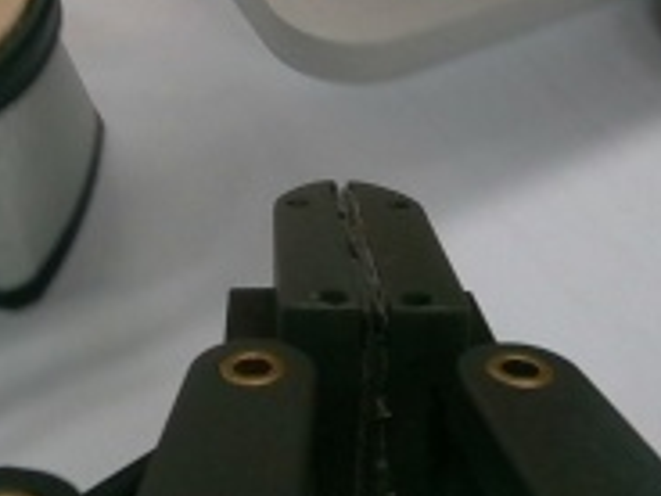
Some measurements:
How far away from the viewer does the spot at pixel (271, 364) sit (centimeters)? A rough figure will do. Approx. 8cm
Is the separation between the spot at pixel (228, 199) and the camera under 8.2cm? Write 1 for yes and 0 for no. 0
What depth does the camera see the spot at pixel (59, 379) at (centimeters)? A rough figure will do. Approx. 14cm
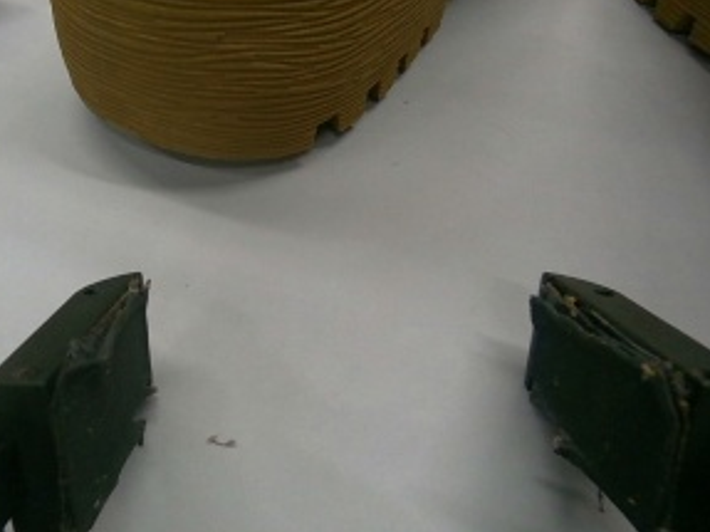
How far away from the viewer does the spot at pixel (335, 342) sit (centimeters)? A rough figure will do. Approx. 11cm
Is the separation between the spot at pixel (166, 402) and the camera under 22cm? Write 1 for yes and 0 for no. 1
What depth does the camera see the spot at pixel (278, 214) at (centimeters)? A rough figure will do. Approx. 13cm
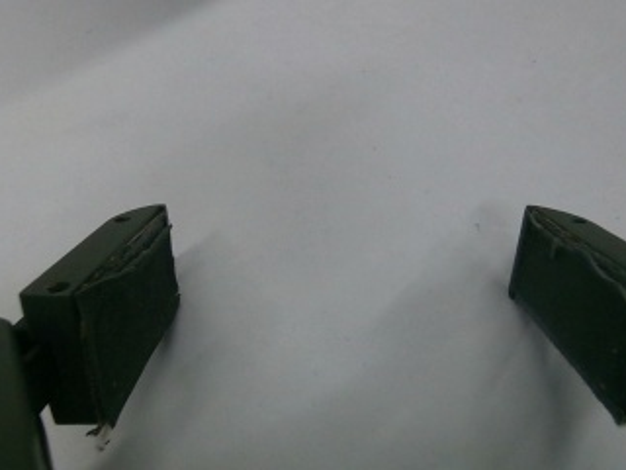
How far away from the viewer does the spot at pixel (298, 26) sit (centimeters)? A rough figure will do. Approx. 14cm
Is the separation between the spot at pixel (347, 126) and the camera under 7cm? Write 1 for yes and 0 for no. 0
What depth does the camera see the spot at pixel (182, 414) at (centimeters)? A rough figure will do. Approx. 9cm
